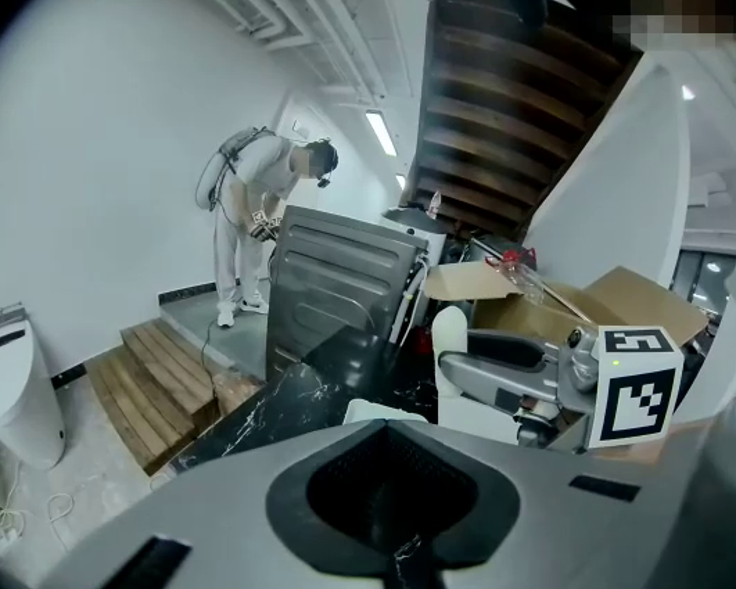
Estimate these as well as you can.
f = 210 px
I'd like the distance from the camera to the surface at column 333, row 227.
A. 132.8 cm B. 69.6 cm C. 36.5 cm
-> B. 69.6 cm
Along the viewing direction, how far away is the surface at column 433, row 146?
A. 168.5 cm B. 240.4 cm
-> A. 168.5 cm
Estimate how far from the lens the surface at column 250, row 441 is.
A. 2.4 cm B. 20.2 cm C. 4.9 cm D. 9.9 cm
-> B. 20.2 cm
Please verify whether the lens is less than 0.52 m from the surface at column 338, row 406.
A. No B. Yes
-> B. Yes
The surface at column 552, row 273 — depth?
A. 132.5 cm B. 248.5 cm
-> A. 132.5 cm
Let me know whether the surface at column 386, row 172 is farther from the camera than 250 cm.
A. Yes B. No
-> A. Yes
